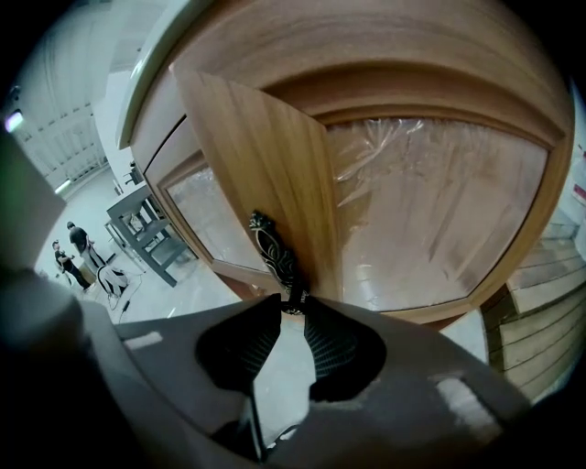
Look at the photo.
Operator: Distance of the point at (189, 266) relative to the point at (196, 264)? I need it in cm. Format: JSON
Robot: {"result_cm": 8.3}
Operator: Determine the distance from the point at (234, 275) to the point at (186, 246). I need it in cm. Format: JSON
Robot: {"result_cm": 105.9}
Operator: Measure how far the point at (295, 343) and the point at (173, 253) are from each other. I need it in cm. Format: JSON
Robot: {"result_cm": 111.0}
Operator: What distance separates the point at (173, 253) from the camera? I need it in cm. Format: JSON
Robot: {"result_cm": 91.0}
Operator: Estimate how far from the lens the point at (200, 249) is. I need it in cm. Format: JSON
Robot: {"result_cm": 27.9}
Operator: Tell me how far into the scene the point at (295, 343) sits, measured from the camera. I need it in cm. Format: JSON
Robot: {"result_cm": 47.6}
